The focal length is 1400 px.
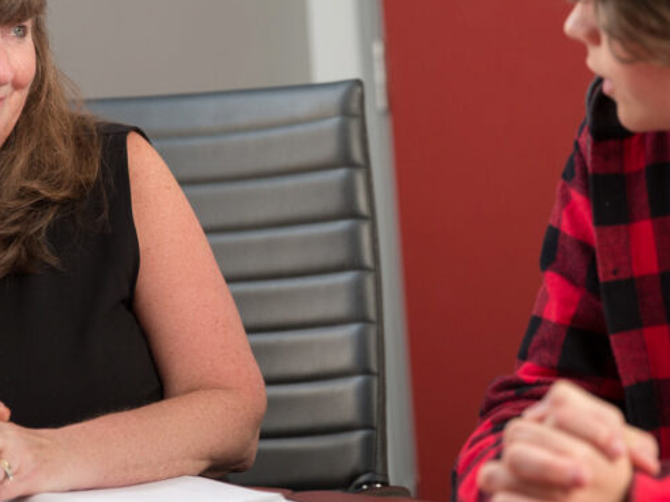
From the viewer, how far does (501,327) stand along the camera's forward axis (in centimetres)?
343

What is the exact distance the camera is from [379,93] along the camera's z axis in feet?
11.7

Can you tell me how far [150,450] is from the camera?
142cm

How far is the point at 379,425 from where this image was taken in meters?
1.99

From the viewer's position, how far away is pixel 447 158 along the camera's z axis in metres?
3.46

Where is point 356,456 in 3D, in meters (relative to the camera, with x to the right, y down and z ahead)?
(0.03, 0.29, 1.99)

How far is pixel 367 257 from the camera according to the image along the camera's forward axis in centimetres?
199

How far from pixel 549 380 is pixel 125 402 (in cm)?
58

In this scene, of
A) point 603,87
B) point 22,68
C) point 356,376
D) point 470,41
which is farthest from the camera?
point 470,41

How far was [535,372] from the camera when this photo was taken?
50.2 inches

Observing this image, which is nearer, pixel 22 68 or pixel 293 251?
pixel 22 68

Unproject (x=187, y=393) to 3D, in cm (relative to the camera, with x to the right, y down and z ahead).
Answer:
(-17, 16, 159)

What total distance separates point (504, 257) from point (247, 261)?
1.47 meters

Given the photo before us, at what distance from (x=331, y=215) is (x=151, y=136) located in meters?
0.30

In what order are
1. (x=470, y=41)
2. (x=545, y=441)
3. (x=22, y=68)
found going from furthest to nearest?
(x=470, y=41) → (x=22, y=68) → (x=545, y=441)

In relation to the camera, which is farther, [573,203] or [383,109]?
[383,109]

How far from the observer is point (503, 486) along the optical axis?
0.96 meters

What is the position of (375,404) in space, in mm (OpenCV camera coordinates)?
(57, 216, 1982)

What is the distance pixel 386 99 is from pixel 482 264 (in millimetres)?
488

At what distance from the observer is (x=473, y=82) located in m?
3.39

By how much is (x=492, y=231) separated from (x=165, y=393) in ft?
6.02

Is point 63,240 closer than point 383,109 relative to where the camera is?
Yes

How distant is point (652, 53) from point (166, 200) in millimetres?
823
